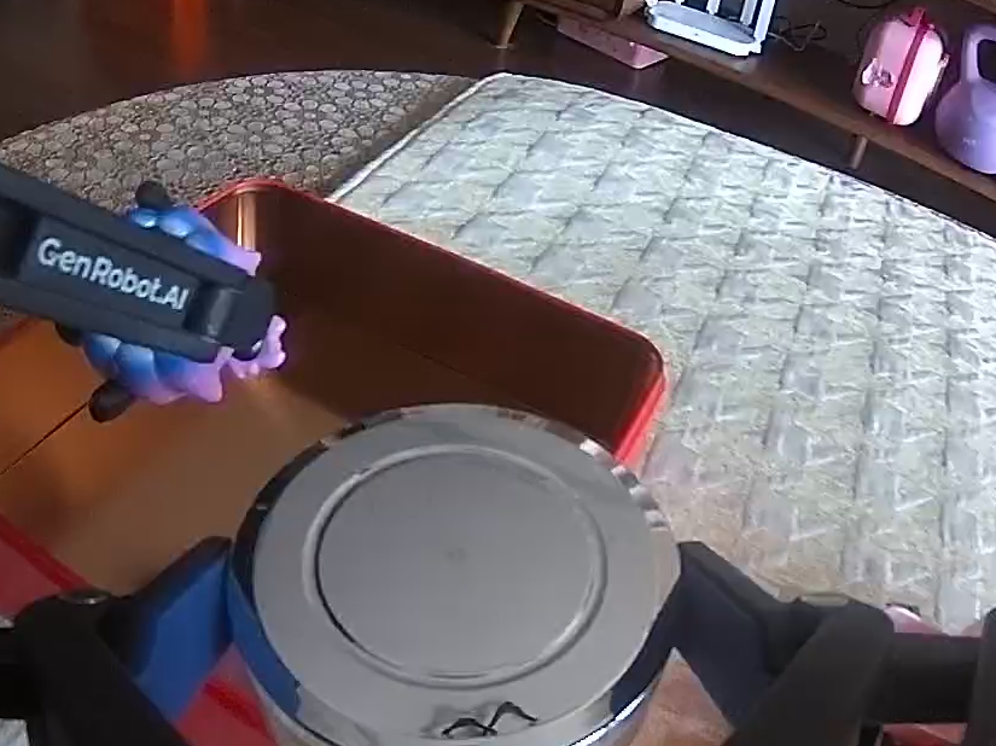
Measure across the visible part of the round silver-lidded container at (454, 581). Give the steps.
Actual span ≈ 5.4 cm
Edges: (231, 602), (664, 602)
Apparent span = 664 - 231 = 433 px
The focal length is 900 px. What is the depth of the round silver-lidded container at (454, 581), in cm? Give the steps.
Distance = focal length × actual span / apparent span = 900 × 5.4 / 433 = 11.2 cm
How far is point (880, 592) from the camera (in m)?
0.30
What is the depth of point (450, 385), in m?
0.35
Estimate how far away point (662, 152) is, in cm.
52.5
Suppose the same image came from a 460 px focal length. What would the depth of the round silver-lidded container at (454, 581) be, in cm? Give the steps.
Distance = focal length × actual span / apparent span = 460 × 5.4 / 433 = 5.7 cm
